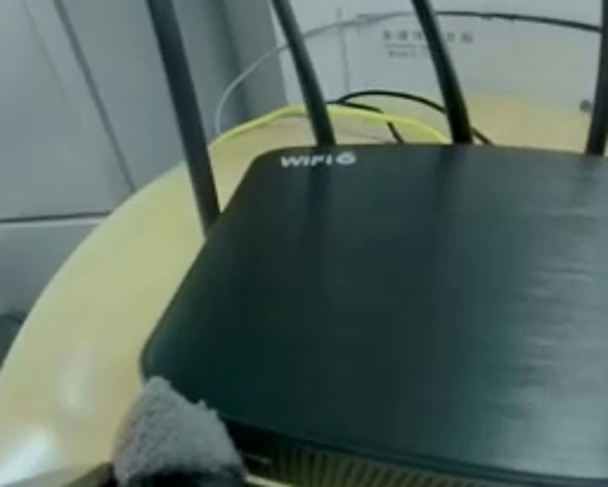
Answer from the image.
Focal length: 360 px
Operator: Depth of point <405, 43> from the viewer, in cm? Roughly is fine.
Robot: 44 centimeters
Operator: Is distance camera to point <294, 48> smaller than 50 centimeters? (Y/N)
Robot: Y
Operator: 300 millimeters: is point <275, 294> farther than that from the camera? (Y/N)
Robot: N
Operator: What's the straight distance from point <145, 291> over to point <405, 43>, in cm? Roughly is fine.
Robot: 43 centimeters
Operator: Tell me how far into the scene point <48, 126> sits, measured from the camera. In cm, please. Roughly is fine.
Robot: 28 centimeters
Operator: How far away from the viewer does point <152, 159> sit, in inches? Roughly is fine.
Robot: 17 inches
